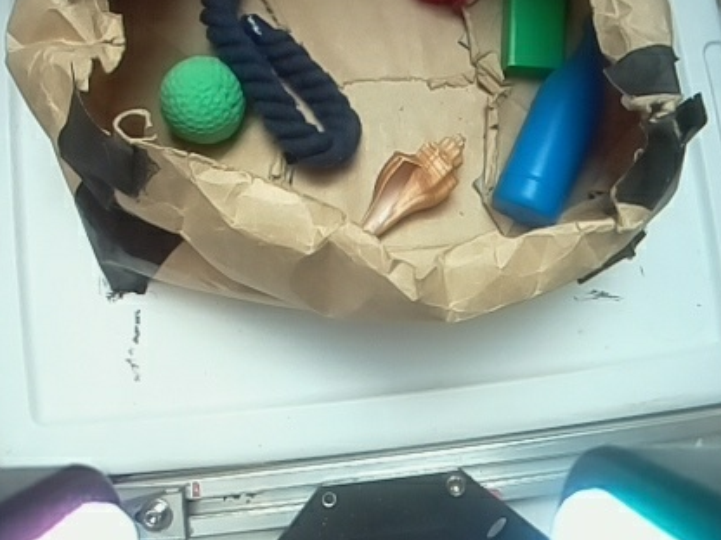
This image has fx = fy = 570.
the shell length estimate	2.2 in.
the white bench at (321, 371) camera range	11.4 in.
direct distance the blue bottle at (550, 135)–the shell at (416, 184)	2.7 in.
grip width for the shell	1.3 in.
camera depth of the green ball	10.6 in.
